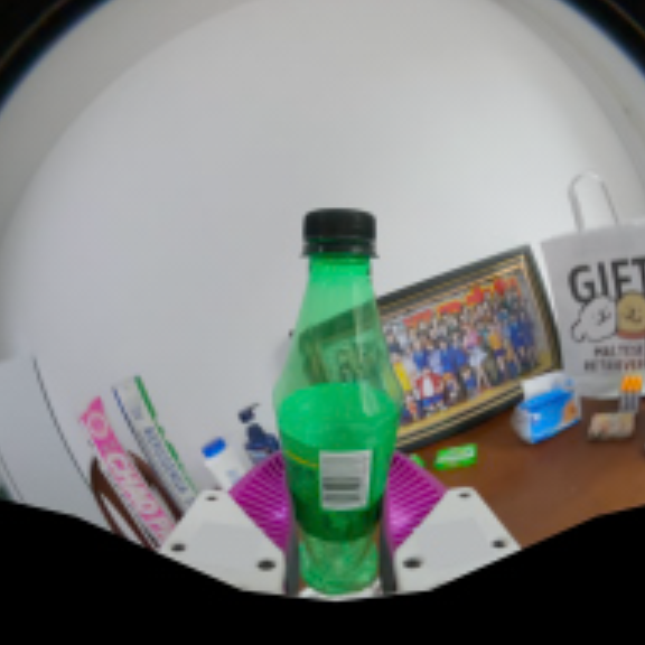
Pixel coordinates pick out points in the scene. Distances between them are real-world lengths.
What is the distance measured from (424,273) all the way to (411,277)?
1.37 inches

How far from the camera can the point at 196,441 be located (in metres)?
0.761

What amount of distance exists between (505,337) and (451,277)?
0.640ft

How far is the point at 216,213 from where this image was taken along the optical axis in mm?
698

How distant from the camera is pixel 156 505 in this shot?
15.72 inches

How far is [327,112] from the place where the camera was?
2.125 feet

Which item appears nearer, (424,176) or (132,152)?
(424,176)

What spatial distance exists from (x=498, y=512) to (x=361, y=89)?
1.024 m

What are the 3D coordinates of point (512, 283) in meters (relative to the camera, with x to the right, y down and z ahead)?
(0.451, -0.098, 0.594)

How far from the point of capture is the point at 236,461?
1.826 ft

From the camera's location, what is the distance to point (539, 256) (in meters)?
0.628

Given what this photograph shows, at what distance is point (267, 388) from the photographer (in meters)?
0.726

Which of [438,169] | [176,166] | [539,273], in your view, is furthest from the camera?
[176,166]

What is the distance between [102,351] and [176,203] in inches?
21.30

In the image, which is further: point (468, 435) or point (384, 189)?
point (384, 189)

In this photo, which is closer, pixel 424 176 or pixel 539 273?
pixel 539 273

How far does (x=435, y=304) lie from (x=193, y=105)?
94.7 cm

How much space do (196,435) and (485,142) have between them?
1184mm

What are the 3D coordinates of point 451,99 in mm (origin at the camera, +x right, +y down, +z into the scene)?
(368, -669, 606)

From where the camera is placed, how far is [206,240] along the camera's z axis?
70.7 cm

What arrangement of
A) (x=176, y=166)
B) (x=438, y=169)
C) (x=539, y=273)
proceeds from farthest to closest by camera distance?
(x=176, y=166) → (x=438, y=169) → (x=539, y=273)

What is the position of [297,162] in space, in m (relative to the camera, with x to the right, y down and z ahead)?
(-0.068, -0.407, 0.669)

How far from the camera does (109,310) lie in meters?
0.756
